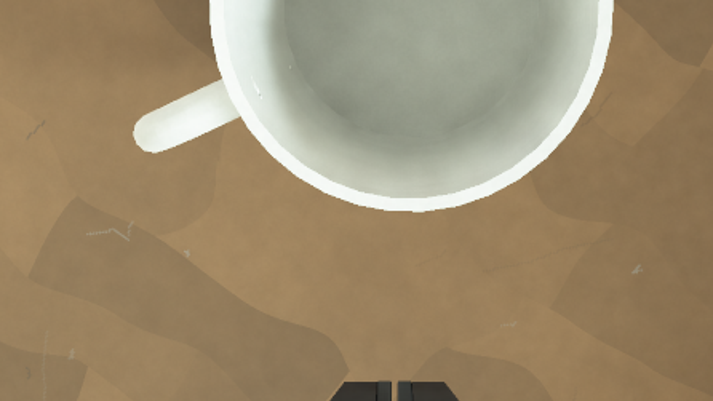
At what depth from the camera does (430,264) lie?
1.005ft

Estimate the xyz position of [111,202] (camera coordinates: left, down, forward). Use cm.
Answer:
(8.3, 0.1, 30.9)

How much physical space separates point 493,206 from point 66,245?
14.6 cm

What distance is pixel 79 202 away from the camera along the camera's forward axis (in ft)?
1.015

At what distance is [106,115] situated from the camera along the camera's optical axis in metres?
0.302

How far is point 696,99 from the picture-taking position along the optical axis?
0.289 meters

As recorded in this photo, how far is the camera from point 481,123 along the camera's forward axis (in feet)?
0.903

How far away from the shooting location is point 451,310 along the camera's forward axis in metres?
0.309

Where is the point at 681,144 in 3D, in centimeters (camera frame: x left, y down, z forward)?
(-10.6, -1.8, 29.2)

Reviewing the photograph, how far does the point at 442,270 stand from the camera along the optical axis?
1.006ft

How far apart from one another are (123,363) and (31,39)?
0.115 meters

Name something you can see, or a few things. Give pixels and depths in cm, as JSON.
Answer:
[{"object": "mug", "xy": [402, 55], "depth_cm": 28.8}]

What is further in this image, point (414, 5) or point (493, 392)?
point (493, 392)

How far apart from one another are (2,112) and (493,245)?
0.557ft

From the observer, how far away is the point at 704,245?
0.299 meters

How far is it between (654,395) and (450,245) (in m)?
0.090
